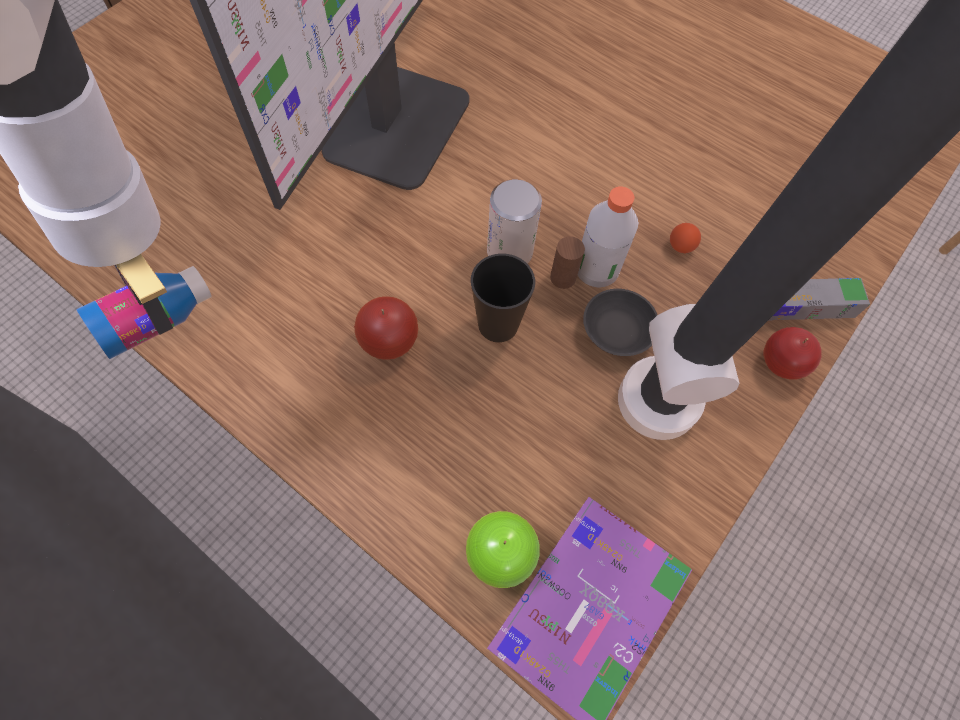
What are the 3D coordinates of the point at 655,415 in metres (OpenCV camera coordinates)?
(0.216, 0.068, 0.812)

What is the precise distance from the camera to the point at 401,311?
82.4cm

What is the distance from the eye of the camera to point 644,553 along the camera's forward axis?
0.76m

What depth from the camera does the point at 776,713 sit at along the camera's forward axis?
149.4 centimetres

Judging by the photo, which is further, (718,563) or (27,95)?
(718,563)

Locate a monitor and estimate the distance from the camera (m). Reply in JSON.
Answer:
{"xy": [317, 79], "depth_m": 0.758}

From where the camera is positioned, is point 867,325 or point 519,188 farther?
point 867,325

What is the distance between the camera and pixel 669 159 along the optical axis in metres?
1.03

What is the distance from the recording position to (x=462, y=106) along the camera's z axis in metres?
1.05

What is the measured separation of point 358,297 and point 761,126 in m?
0.70

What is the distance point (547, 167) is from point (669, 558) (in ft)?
1.95

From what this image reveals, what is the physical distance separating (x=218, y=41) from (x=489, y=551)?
55.3cm

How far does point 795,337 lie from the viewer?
2.732 ft

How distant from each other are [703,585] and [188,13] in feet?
5.32

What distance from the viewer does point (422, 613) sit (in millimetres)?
1564

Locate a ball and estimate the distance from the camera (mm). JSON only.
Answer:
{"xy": [685, 238], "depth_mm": 921}

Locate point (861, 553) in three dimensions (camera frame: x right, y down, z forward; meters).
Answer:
(0.952, 0.483, 1.648)

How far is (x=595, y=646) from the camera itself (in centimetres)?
71.4

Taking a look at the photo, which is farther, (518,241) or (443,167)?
(443,167)
